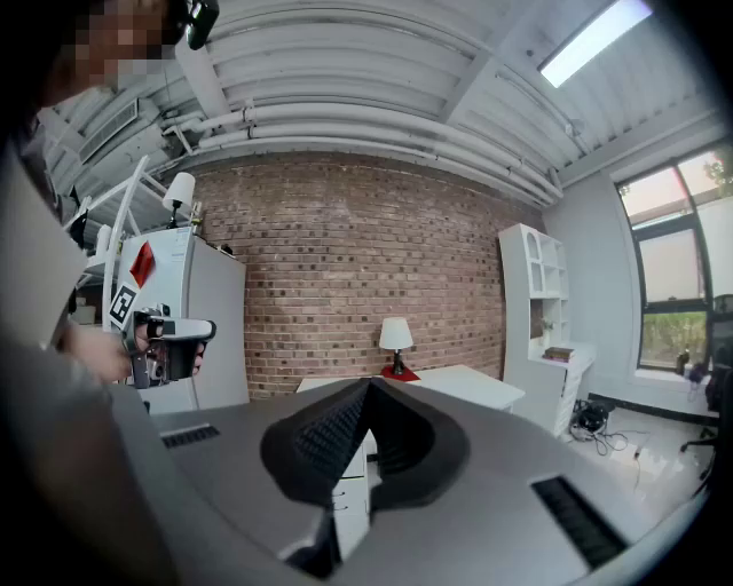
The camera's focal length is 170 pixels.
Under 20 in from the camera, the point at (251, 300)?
no
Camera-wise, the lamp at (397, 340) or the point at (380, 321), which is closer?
the lamp at (397, 340)
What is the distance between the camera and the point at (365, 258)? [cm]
121.7 cm
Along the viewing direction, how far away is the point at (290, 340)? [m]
1.072 m
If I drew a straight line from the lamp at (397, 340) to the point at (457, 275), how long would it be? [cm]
79.3 cm
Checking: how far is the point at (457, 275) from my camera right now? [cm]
135.5 cm
